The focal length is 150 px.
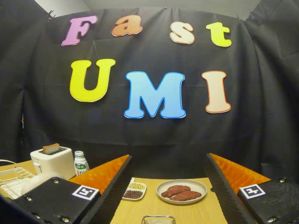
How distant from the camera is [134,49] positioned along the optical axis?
82.5 centimetres

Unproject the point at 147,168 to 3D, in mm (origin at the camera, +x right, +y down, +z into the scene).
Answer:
(-21, 367, 778)

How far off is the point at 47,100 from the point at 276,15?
1667 mm

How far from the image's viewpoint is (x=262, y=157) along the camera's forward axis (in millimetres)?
663

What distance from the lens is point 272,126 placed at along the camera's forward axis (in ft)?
2.08

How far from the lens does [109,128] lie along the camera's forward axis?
80.1 centimetres

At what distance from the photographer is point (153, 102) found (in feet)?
2.63

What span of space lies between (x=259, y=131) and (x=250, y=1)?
1852mm

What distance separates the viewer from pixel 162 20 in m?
0.83

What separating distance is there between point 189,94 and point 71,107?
28.31 inches

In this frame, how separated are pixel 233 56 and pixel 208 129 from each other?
0.58 metres

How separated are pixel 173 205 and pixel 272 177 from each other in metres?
0.63

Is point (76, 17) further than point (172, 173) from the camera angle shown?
Yes

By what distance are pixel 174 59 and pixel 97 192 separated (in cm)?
86.5

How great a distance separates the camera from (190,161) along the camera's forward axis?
2.521 ft

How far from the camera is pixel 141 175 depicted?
0.78 metres

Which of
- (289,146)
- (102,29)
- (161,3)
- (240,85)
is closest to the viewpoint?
(289,146)

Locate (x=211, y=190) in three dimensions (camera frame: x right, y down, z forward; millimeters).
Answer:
(218, 357, 450)

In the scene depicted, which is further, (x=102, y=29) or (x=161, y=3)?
(x=161, y=3)

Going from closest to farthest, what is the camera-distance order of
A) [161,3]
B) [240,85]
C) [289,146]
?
[289,146]
[240,85]
[161,3]

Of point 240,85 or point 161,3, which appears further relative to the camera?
point 161,3

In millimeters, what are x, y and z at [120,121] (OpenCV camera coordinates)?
(-161, 61, 801)

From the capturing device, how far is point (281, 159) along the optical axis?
1.697ft
